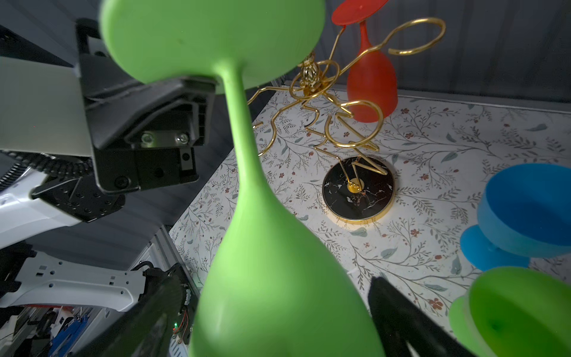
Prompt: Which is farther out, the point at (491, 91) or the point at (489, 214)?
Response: the point at (491, 91)

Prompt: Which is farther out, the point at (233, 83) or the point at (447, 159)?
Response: the point at (447, 159)

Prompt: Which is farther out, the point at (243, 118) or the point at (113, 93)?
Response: the point at (113, 93)

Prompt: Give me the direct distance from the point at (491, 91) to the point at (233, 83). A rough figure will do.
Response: 25 in

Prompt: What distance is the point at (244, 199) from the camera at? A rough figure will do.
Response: 3 in

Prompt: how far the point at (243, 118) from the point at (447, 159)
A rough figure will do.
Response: 19 in

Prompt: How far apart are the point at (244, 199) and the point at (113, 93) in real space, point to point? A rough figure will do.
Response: 3 in

